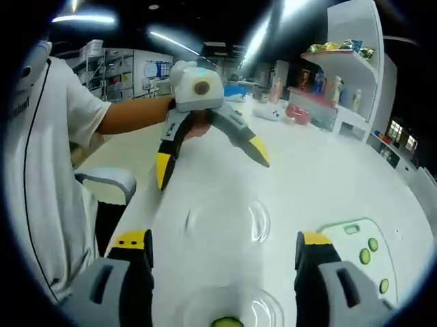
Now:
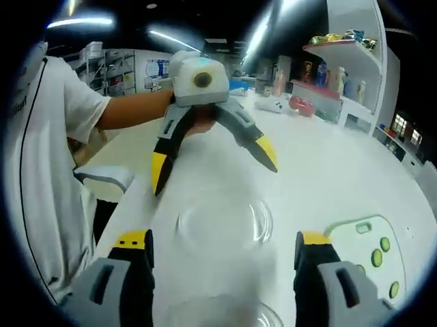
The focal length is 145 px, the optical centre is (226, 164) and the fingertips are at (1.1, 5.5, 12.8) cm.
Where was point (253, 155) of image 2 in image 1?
[247, 154]
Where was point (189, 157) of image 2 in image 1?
[187, 159]
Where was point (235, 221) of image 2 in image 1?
[237, 222]
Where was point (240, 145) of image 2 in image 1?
[235, 145]
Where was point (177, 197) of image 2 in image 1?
[178, 197]
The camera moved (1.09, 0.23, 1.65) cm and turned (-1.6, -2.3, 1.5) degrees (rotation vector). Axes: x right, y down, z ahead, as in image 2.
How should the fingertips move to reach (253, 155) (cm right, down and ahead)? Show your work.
Match in image 1: (247, 154)
Lens distortion: small
With the camera's turn undone = (247, 154) rotated by (1.6, 2.3, -1.5) degrees = (253, 149)
Disparity in y = 149 − 155 = -6 px, too small to triangulate
Depth ≈ 19.1 cm
Right of the camera = (x − centre x) × depth ÷ focal length = (253 − 226) × 19.1 ÷ 145 = 3.6 cm
Down from the camera = (y − centre y) × depth ÷ focal length = (155 − 164) × 19.1 ÷ 145 = -1.2 cm
From the fingertips = (right, down, depth) − fingertips = (3.6, -1.2, 19.1) − (1.1, 5.5, 12.8) = (2.5, -6.7, 6.3) cm
Would the fingertips close on that exact spot? no
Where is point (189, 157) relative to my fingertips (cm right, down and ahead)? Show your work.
Match in image 1: (187, 159)
Lens distortion: small
With the camera's turn undone = (187, 159) rotated by (1.6, 2.3, -1.5) degrees = (193, 156)
Disparity in x = 193 − 189 = 4 px, too small to triangulate
Depth ≈ 26.7 cm
Right of the camera = (x − centre x) × depth ÷ focal length = (189 − 226) × 26.7 ÷ 145 = -6.8 cm
Down from the camera = (y − centre y) × depth ÷ focal length = (157 − 164) × 26.7 ÷ 145 = -1.3 cm
From the fingertips = (right, down, depth) − fingertips = (-6.8, -1.3, 26.7) − (1.1, 5.5, 12.8) = (-7.9, -6.8, 13.9) cm
Would the fingertips close on that exact spot? no
